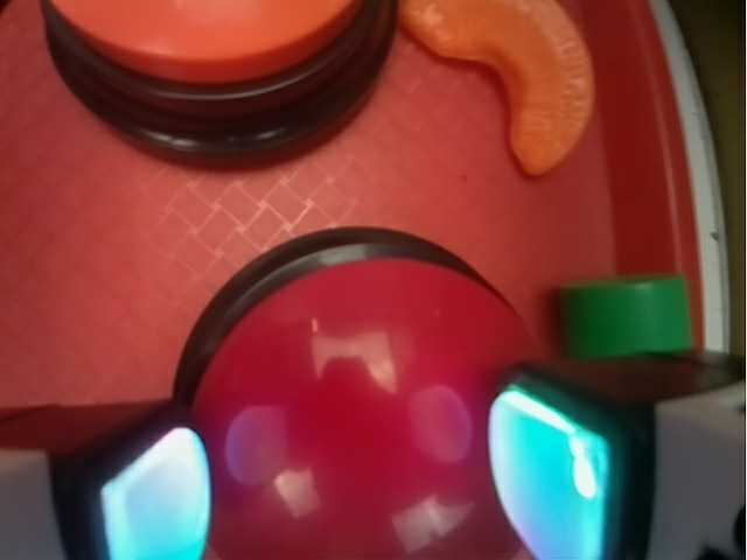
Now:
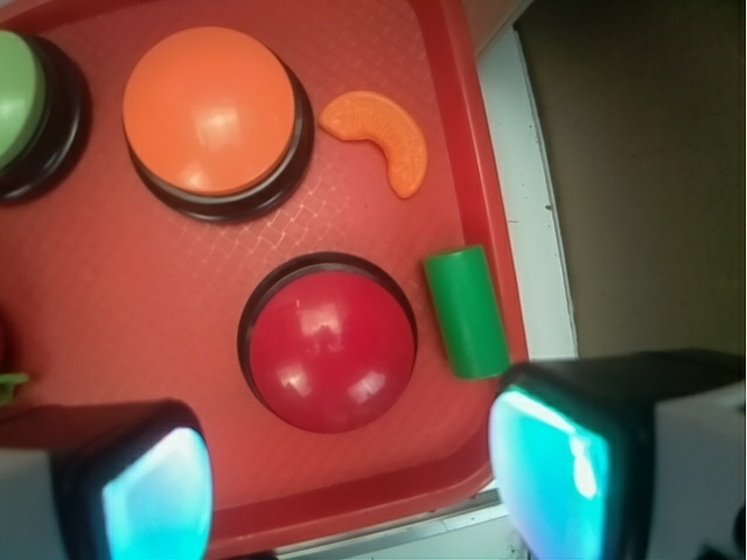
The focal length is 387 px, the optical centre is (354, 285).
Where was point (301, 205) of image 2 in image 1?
[350, 157]
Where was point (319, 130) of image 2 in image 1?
[400, 30]
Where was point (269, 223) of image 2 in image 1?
[284, 179]
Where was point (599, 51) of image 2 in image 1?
out of view
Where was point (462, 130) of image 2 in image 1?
[638, 79]
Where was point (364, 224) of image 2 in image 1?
[458, 210]
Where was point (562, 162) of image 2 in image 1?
[743, 170]
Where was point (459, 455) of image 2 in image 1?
out of view
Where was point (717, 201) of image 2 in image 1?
out of view
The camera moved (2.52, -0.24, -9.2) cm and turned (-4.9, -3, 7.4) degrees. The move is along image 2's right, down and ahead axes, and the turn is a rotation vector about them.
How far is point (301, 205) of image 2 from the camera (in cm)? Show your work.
Match in image 1: (350, 157)
Lens distortion: small
Corrected for the turn = (350, 157) rotated by (4.9, 3, -7.4) degrees = (351, 120)
Shift in y = 120 - 205 = -85 px
Pixels from centre = 120 - 285 = -165 px
Depth = (focal length * move down - pixels from centre * move ahead) / shift = (387 * (-0.24) - (-165) * (-9.2)) / (-85) = (-92.88 - 1518) / (-85) = -1610.88 / (-85) = 19.0 cm
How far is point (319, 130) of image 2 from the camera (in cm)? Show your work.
Match in image 1: (400, 30)
Lens distortion: too large to triangulate
Depth ~ 18.7 cm
